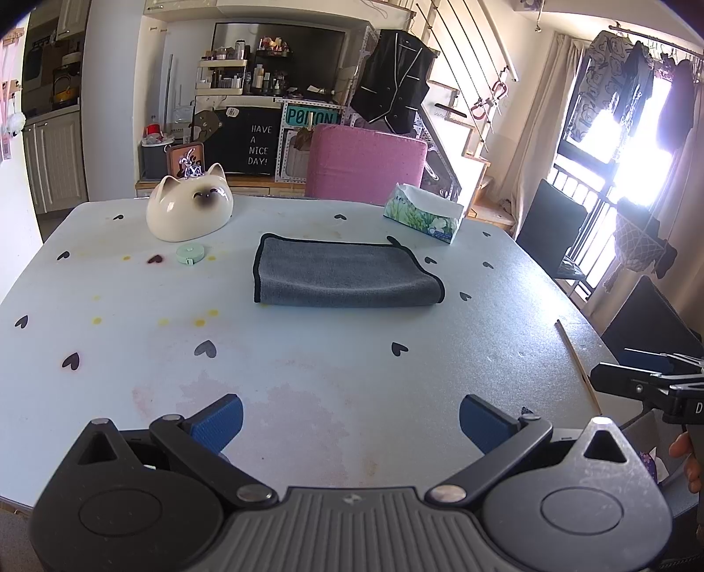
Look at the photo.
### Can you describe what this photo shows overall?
A black gripper with blue pads reaches over a pale table marked with dark hearts, which holds a folded grey cloth, a cat-shaped container, a small round green item and a tissue box. Behind it are a pink chair back, cluttered shelves and a staircase. Clothes hang by a bright window on the right, and part of another black device and a hand show at the right edge.

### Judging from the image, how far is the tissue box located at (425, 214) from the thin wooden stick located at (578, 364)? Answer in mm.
approx. 457 millimetres

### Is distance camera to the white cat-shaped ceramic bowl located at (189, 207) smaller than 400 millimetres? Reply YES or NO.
NO

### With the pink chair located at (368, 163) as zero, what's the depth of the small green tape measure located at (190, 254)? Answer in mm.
approx. -1370 millimetres

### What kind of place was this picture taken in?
A lived-in room in a home

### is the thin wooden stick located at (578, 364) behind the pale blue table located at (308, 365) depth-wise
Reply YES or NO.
YES

